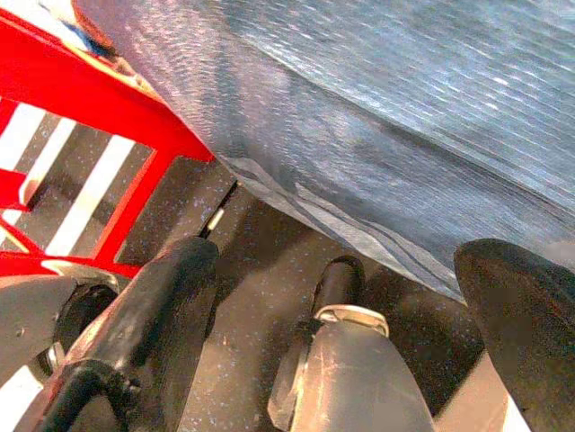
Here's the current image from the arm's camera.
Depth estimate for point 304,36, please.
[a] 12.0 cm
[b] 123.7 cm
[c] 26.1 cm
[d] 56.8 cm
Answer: [a] 12.0 cm
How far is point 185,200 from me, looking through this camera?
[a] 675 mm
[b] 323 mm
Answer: [a] 675 mm
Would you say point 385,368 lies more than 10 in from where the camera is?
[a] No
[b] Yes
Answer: [a] No
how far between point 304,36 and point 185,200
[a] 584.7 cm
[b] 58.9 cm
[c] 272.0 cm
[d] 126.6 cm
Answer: [b] 58.9 cm
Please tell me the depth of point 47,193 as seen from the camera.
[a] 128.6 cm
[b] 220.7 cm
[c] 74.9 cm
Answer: [c] 74.9 cm
